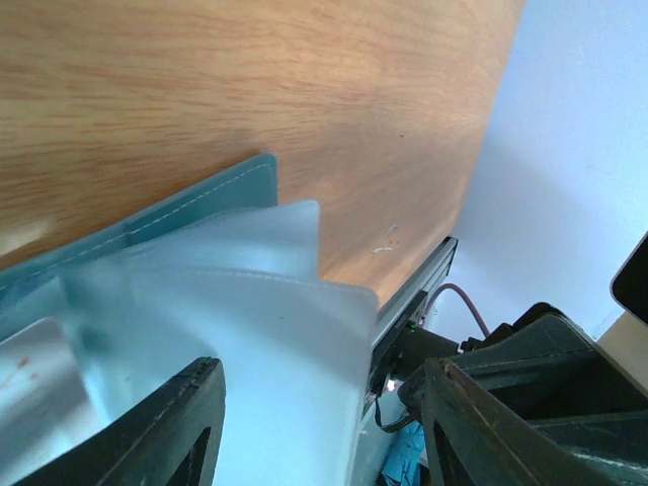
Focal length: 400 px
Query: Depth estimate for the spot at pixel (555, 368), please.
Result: 5.5 inches
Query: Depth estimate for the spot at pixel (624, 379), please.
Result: 5.3 inches
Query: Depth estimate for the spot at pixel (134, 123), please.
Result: 3.4 inches
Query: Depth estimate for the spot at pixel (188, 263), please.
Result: 4.1 inches
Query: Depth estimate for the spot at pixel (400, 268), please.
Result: 14.7 inches
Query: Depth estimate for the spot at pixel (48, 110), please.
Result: 2.8 inches
